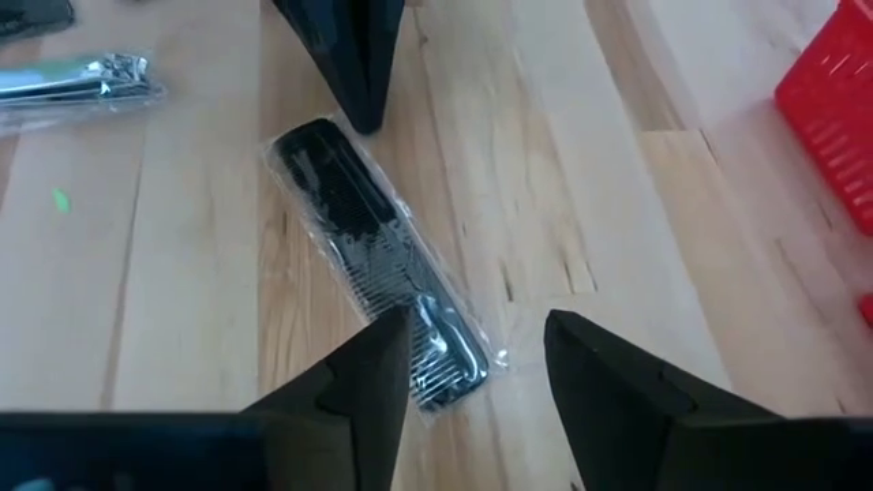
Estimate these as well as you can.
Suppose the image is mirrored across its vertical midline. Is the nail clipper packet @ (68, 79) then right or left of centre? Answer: right
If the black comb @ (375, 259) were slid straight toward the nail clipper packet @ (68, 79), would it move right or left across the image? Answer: left
